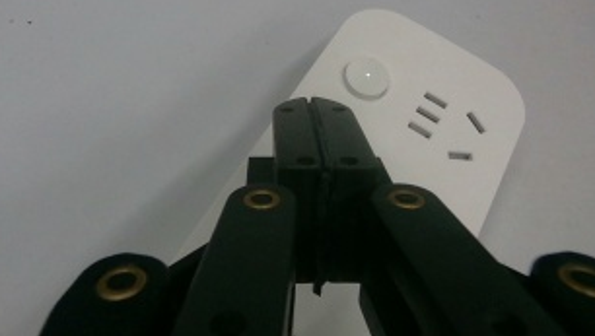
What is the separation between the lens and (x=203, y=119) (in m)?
0.158

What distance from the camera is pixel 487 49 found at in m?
0.190

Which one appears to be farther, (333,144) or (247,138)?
(247,138)

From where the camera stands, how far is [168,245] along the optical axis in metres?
0.139

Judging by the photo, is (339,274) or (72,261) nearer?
(339,274)

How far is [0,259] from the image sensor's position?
130mm

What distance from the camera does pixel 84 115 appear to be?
0.495ft

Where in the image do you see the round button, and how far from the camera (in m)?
(366,78), 0.136 m

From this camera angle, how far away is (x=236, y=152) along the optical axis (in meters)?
0.155

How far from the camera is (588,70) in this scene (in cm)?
19.4

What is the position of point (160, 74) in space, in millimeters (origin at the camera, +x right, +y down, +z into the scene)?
(-54, -36, 161)

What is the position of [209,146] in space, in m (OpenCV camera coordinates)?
(-0.033, -0.008, 0.154)

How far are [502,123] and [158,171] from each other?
11.7cm

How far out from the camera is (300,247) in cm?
8.6

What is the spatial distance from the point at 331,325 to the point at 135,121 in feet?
0.326

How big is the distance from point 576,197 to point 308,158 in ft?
0.449

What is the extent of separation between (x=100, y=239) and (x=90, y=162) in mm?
28
